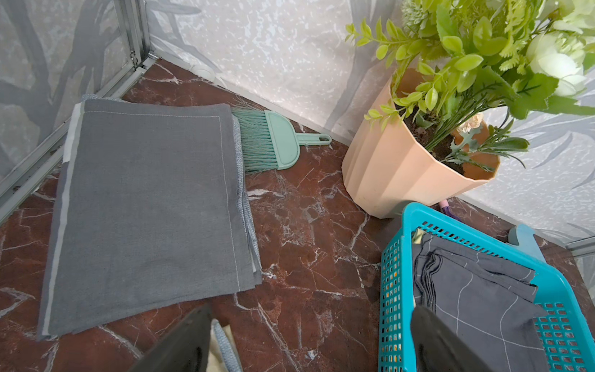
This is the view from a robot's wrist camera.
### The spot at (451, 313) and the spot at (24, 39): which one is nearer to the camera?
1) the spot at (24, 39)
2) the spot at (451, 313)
1) the spot at (24, 39)

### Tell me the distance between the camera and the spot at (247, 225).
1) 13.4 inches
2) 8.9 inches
1) 13.4 inches

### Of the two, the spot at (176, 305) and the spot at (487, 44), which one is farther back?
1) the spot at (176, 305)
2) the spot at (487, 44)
1) the spot at (176, 305)

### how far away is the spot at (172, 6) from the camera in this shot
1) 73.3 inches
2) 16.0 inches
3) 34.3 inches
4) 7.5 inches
2) 16.0 inches

